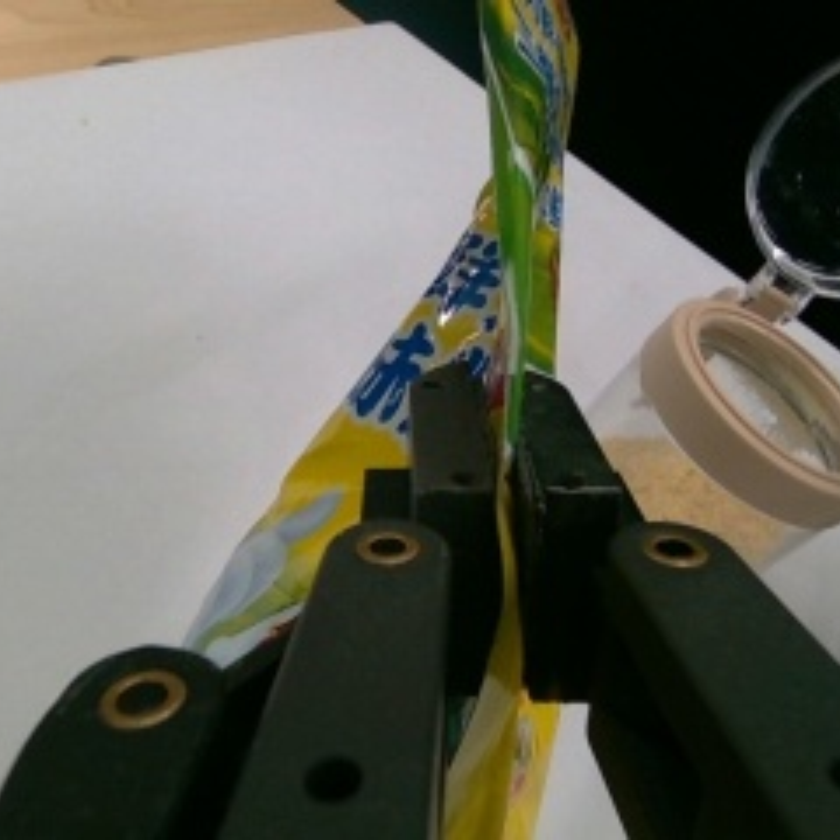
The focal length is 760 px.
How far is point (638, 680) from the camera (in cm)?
7.4
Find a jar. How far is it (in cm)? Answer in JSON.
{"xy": [733, 428], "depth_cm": 20.4}
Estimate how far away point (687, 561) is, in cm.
7.2
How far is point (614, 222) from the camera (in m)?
0.49
